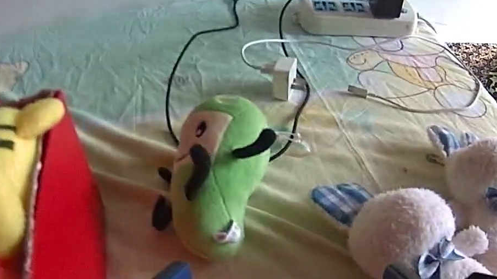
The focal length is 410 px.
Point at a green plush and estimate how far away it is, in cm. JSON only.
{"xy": [218, 184], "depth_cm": 28.3}
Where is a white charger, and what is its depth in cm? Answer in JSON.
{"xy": [284, 78], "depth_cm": 42.3}
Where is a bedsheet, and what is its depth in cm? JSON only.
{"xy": [333, 91], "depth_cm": 46.2}
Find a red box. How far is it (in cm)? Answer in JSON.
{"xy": [70, 212], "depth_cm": 22.8}
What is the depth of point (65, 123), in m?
0.24
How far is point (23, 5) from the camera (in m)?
0.51
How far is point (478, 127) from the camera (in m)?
0.44
